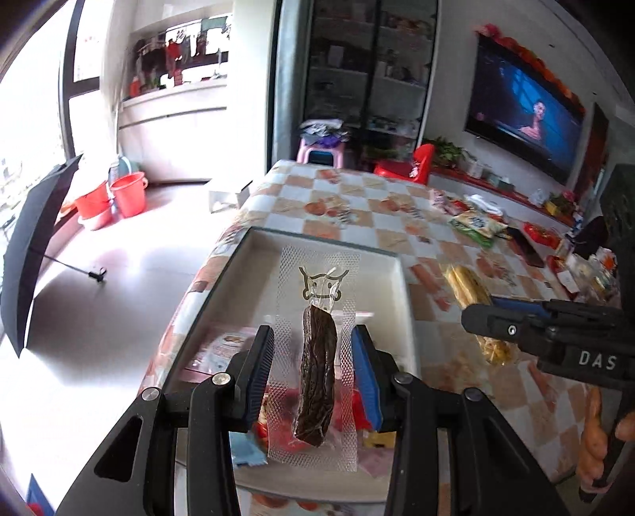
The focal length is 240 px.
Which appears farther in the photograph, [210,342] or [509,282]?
[509,282]

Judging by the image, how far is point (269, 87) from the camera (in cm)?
111.7

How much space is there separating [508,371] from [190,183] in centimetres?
209.0

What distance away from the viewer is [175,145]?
143.1 cm

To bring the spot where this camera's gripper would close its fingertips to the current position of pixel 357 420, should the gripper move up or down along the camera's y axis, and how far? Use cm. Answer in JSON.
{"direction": "down", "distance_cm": 7.6}

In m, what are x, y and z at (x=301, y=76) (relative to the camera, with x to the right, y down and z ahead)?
(-0.069, -1.239, 1.197)

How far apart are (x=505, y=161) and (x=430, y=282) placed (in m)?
2.414

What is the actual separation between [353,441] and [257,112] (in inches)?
61.70

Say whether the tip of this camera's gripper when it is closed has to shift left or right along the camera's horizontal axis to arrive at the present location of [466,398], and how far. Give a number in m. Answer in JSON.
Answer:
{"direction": "right", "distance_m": 0.050}

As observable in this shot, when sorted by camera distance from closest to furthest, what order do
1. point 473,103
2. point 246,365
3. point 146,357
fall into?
point 246,365 → point 146,357 → point 473,103

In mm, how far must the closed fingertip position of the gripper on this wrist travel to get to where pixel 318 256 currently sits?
192

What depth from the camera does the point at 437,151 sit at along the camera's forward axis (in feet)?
5.420

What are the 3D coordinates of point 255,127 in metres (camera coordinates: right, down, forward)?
(-0.353, -0.882, 1.290)

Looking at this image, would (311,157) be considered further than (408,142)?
No

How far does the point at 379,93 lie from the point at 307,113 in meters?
0.562

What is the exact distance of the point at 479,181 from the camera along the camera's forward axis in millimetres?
1708

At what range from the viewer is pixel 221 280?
9.68 inches

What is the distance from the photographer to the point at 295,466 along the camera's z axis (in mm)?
140

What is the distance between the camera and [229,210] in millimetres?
1431

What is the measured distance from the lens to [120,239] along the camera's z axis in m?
1.157

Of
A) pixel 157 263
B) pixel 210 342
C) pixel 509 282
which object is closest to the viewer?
pixel 210 342

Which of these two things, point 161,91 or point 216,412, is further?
point 161,91

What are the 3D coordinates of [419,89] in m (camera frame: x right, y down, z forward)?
(0.785, -1.333, 1.294)

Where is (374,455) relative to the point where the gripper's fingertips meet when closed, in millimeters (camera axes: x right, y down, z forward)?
(48, 107, 14)

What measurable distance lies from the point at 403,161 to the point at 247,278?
5.969 feet

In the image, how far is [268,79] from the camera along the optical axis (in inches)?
42.60

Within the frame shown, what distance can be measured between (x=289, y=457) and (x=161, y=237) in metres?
1.393
